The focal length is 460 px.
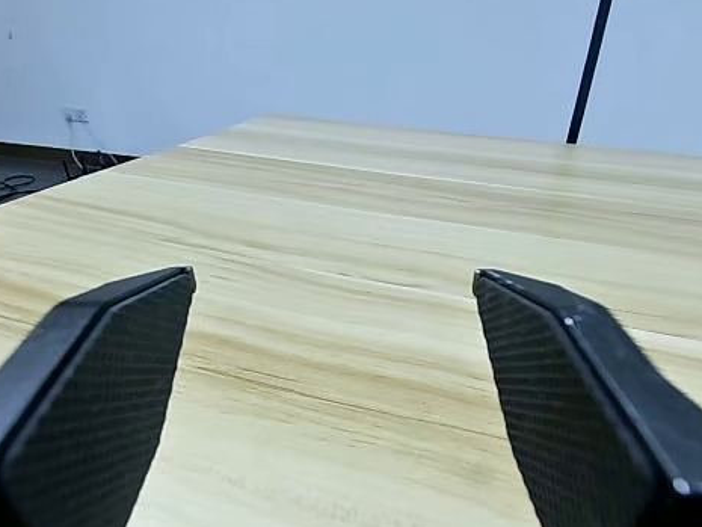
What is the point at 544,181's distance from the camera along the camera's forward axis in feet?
1.679

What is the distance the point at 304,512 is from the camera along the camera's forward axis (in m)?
0.156

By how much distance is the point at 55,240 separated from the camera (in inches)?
12.98

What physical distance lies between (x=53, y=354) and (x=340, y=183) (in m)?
0.431

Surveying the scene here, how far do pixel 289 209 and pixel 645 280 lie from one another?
10.92 inches

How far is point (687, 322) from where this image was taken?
26.5 cm

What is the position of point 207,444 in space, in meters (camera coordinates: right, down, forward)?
(-0.056, 0.070, 0.178)

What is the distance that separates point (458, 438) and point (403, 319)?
84mm

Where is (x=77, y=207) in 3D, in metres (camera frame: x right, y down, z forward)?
(-0.233, -0.048, 0.388)

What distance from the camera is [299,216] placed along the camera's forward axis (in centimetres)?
39.2

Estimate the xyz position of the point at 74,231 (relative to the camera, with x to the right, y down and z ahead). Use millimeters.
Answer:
(-209, -24, 344)

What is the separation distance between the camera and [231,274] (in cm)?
29.8

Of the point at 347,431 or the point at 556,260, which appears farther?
the point at 556,260

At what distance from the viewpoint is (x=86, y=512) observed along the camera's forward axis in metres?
0.061

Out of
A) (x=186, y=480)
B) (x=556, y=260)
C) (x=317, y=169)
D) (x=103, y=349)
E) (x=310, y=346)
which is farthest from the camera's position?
(x=317, y=169)

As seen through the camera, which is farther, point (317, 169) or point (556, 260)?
point (317, 169)

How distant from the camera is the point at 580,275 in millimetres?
315

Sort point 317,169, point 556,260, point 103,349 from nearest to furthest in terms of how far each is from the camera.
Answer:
point 103,349
point 556,260
point 317,169

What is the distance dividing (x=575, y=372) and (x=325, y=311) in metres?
0.205

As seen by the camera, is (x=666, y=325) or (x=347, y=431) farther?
(x=666, y=325)

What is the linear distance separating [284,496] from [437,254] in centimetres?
21.5

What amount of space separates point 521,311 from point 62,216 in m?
0.396

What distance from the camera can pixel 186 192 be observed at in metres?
0.432
